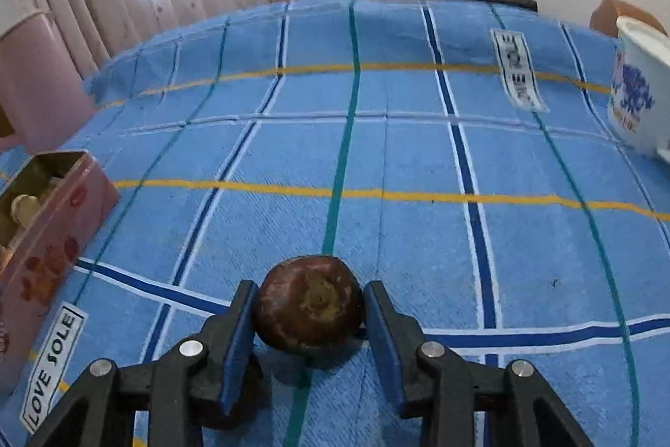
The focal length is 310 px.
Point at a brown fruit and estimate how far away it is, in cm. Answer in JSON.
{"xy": [308, 312], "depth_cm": 10.4}
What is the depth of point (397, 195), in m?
0.167
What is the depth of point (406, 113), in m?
0.217
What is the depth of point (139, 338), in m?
0.134
